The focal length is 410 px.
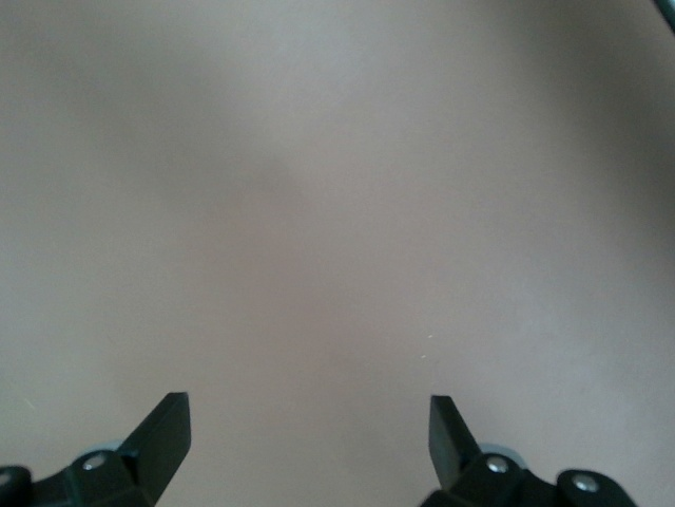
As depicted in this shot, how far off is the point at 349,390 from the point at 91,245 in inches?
13.03

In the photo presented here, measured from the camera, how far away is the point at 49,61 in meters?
0.436

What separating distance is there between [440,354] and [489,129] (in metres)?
0.230

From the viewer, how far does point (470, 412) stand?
0.428 metres

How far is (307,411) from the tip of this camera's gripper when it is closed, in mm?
308

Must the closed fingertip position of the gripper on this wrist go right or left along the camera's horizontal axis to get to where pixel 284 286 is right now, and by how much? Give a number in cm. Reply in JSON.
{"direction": "left", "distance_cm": 4.9}

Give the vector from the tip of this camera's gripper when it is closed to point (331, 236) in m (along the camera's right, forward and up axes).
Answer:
(0.002, 0.259, 0.079)

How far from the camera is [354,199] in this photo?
416mm

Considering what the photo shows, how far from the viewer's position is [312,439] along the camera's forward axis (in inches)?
17.85

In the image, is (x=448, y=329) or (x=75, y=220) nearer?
(x=448, y=329)

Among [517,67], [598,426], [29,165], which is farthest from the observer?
[29,165]

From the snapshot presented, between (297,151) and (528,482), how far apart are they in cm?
36.6

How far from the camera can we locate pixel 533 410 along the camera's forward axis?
42.1cm

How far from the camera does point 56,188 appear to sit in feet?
1.487

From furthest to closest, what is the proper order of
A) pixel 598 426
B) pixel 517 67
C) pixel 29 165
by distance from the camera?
1. pixel 29 165
2. pixel 598 426
3. pixel 517 67

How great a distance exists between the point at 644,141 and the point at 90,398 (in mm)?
653

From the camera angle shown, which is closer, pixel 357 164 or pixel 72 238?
pixel 357 164

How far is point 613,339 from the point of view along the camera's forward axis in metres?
0.402

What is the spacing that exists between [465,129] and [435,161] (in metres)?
0.041

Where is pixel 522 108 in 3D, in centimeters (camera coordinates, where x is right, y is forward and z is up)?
(17.4, 38.6, 14.0)

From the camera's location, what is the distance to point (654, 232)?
386mm

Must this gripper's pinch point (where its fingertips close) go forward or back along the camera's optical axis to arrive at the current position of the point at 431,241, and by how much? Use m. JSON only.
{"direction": "forward", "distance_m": 0.248}

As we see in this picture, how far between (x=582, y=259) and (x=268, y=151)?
331 mm

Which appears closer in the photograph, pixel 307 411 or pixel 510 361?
pixel 510 361

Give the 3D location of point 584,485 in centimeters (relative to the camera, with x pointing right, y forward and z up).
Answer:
(5.7, 9.4, -5.3)

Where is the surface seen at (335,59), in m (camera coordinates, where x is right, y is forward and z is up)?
(-0.004, 0.401, 0.193)

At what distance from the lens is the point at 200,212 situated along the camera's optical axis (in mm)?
437
